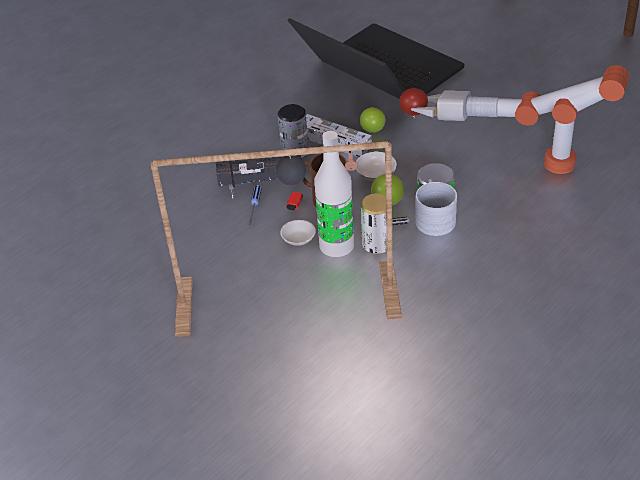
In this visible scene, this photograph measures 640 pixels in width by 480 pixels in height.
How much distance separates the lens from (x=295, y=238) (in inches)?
90.40

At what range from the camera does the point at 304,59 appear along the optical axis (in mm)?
2809

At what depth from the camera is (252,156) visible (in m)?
1.90

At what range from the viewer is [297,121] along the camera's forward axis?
2421mm

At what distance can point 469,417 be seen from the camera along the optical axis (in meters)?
1.93

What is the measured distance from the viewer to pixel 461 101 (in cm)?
239.6

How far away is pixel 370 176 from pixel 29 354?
864 mm

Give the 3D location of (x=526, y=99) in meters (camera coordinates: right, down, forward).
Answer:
(0.468, -0.319, 2.370)

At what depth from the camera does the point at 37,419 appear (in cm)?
197.9

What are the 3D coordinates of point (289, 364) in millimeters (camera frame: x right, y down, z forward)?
(-60, 243, 2043)

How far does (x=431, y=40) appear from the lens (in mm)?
2842

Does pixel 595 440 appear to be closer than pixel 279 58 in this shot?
Yes

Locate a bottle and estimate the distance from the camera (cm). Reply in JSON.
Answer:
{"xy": [334, 203], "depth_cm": 214.7}

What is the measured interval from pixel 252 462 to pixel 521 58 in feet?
4.60

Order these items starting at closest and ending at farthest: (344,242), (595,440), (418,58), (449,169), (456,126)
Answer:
(595,440), (344,242), (449,169), (456,126), (418,58)

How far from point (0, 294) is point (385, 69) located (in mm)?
1017

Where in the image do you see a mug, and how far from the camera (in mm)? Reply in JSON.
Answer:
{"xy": [436, 208], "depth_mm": 2230}

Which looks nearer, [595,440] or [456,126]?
[595,440]

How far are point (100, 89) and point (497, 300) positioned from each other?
4.088 ft
